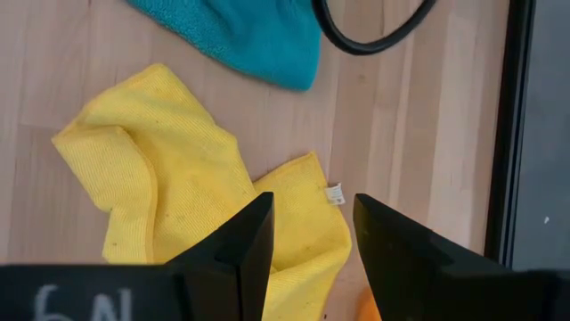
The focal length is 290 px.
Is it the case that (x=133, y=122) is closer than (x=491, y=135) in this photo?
Yes

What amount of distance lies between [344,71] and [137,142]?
221mm

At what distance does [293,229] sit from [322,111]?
129 mm

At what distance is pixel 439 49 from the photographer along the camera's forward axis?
0.36 metres

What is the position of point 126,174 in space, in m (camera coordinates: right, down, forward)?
(-0.131, 0.011, 0.238)

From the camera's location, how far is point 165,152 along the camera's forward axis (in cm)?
25.4

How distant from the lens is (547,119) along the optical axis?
41.4cm

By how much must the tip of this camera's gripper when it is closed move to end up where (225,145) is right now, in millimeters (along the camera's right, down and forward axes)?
(-63, -32, 146)

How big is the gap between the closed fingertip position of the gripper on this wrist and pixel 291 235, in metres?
0.20

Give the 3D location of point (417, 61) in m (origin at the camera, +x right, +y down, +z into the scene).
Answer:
(0.160, -0.120, 0.349)

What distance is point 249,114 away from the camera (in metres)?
0.29

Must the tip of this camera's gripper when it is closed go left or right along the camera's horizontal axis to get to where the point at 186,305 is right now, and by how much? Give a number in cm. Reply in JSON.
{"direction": "left", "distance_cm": 2.4}

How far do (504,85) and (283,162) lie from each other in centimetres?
32.9

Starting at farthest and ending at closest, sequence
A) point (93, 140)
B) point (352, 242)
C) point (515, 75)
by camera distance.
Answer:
1. point (515, 75)
2. point (352, 242)
3. point (93, 140)

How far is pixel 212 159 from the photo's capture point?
0.840ft

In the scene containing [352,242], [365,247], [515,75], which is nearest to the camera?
[365,247]

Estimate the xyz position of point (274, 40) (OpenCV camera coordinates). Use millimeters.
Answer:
(-10, -121, 291)

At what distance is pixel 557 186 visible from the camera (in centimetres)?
42.5

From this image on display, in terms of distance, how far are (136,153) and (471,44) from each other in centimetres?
41.6

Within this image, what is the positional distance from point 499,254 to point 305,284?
0.28 meters

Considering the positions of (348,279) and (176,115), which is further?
(348,279)

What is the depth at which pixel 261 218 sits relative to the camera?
0.277 feet

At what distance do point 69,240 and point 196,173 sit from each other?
12.2cm

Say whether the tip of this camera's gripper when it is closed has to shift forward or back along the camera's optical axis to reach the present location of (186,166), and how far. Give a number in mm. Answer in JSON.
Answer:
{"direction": "forward", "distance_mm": 150}

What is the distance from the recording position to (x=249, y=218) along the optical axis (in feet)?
0.27

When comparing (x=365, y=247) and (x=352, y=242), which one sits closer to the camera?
(x=365, y=247)

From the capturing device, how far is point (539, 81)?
405 millimetres
